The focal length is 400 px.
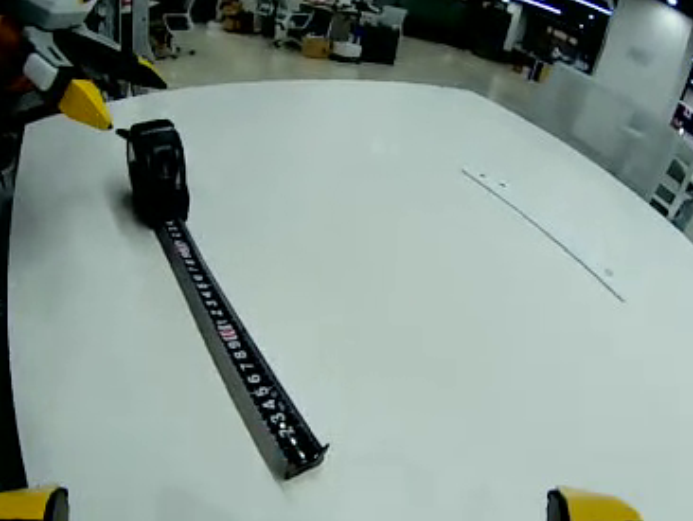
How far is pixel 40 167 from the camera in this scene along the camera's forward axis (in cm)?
39.5

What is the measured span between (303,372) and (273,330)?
0.133ft

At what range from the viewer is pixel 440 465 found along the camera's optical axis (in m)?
0.223

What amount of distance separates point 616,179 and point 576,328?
0.807 meters

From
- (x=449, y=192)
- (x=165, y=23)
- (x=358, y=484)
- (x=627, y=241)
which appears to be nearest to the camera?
(x=358, y=484)

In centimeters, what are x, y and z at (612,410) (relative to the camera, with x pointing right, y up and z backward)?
(24.7, -12.4, -28.8)

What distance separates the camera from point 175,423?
20.6 cm

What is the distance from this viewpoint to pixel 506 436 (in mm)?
249

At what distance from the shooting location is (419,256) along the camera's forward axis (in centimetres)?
38.6

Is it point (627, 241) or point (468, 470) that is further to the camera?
point (627, 241)

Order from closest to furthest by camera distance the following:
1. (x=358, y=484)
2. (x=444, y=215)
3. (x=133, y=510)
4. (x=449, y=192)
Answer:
(x=133, y=510) → (x=358, y=484) → (x=444, y=215) → (x=449, y=192)

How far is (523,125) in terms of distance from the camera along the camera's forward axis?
3.235 ft

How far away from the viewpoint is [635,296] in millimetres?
451

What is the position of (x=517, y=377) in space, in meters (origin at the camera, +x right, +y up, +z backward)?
(0.141, -0.090, -0.294)

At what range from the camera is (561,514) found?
8.1 cm

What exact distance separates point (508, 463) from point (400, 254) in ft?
0.699

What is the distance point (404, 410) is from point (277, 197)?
10.17 inches

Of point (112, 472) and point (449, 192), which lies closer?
point (112, 472)

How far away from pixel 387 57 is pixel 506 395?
481.2 centimetres

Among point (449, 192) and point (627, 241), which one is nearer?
point (449, 192)

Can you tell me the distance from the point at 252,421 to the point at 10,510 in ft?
0.524

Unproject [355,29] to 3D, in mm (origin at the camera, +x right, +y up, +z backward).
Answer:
(175, 2662, -4081)

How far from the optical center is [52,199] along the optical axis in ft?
1.139
